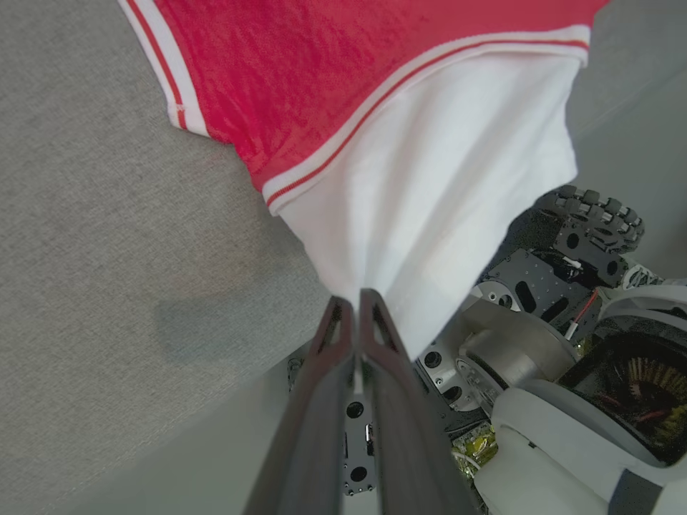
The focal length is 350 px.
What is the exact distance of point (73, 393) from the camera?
209 mm

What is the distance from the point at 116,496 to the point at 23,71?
25.5 cm

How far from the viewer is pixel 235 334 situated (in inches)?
9.23

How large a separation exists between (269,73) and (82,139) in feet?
0.343

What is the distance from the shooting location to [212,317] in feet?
0.747

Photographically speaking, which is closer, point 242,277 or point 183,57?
point 183,57

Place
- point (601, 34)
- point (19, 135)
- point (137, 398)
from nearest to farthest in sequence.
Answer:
point (19, 135), point (137, 398), point (601, 34)

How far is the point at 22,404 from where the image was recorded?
20.2 cm

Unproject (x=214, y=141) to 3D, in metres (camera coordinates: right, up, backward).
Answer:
(-0.075, 0.068, -0.211)

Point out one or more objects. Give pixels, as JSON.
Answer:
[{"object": "white sleeve", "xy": [436, 179]}]

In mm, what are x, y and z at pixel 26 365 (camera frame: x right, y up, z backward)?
(-180, -61, -199)

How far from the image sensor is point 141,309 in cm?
21.3

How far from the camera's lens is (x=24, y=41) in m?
0.177

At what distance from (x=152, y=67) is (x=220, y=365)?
0.180 m

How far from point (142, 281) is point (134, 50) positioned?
12.6cm

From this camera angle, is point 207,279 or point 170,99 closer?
point 170,99

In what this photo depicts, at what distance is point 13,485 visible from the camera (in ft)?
0.677

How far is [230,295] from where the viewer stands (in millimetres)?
229
